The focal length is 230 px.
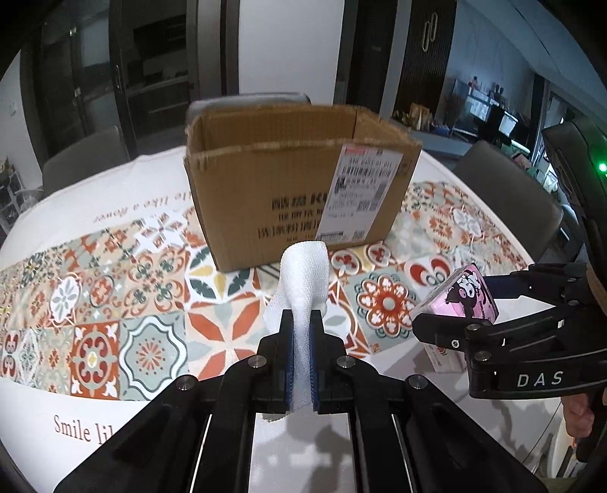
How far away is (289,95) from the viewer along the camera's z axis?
0.55 m

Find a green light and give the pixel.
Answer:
[602,166]

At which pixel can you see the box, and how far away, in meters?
[300, 182], 0.200 meters

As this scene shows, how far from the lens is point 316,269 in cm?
12.9

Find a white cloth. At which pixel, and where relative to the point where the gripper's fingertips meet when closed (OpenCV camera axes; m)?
[304, 281], offset (0.002, -0.023, -0.009)

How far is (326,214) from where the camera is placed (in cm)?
24.0

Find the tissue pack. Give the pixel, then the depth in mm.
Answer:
(461, 294), 129 mm

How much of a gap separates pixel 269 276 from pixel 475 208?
485 mm

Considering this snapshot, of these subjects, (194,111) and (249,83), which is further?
(249,83)

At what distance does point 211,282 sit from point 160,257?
9.3 centimetres

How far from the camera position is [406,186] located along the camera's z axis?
24.4 cm

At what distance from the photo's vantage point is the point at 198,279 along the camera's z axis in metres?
0.26

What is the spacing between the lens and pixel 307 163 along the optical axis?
7.33 inches

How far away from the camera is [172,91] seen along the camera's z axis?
6.926 ft

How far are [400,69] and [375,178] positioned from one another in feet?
8.57

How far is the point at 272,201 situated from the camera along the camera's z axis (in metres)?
0.21

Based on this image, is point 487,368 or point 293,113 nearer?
point 487,368

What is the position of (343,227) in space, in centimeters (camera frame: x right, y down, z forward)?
(4.9, -3.5, 26.7)

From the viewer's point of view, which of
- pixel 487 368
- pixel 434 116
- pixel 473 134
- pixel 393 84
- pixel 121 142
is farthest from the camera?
pixel 473 134

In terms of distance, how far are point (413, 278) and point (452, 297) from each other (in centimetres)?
16.2

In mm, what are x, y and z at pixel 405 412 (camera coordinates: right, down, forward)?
(33, 48, 56)
